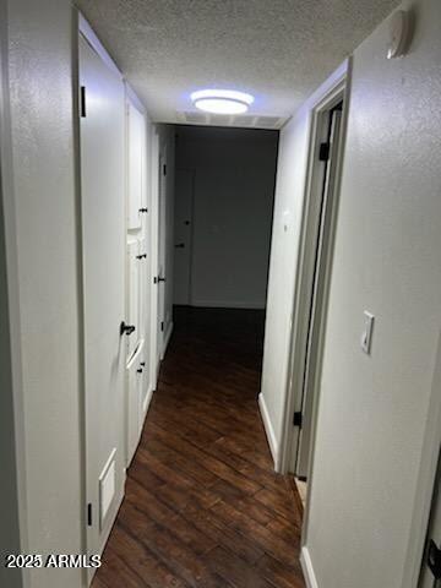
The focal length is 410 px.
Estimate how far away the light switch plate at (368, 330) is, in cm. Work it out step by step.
Endpoints: (369, 312), (365, 354)
True size ≈ 12.5 cm
Apparent size = √((369 - 365)² + (354 - 312)²) = 42 px
Depth = focal length · true size / apparent size = 410 · 12.5 / 42 = 122.0 cm
